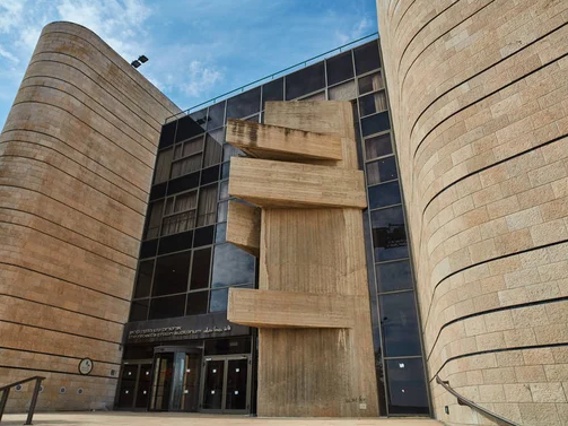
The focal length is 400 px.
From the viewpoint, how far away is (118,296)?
63.6ft

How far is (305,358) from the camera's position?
43.0 ft

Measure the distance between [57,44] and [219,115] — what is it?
878 centimetres

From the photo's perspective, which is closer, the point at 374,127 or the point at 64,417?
the point at 64,417

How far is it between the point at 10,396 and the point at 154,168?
13.1 m

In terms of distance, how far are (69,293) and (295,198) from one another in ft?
36.3

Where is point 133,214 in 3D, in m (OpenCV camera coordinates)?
(-8.17, 0.06, 21.23)

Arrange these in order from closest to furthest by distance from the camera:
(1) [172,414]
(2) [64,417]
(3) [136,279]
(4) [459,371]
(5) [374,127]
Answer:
(4) [459,371]
(2) [64,417]
(1) [172,414]
(5) [374,127]
(3) [136,279]

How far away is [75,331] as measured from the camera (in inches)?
672

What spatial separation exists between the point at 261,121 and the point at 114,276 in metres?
10.8

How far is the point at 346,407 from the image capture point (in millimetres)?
12288

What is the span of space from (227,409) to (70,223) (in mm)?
10761

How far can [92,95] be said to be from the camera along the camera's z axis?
20.1 metres

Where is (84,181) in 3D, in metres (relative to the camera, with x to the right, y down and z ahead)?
(-9.69, -1.54, 18.86)

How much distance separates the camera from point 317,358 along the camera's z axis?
42.7 ft

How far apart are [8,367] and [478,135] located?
1728 cm

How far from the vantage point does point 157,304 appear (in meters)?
19.2

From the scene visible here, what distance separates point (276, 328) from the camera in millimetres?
13496

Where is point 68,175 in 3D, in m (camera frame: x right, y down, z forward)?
(-10.09, -1.75, 18.17)

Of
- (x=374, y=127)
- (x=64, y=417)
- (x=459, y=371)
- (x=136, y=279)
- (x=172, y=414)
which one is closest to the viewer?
(x=459, y=371)

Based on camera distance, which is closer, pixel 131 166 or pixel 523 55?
pixel 523 55

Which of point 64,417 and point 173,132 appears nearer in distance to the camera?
point 64,417

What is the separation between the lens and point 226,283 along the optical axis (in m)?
17.6
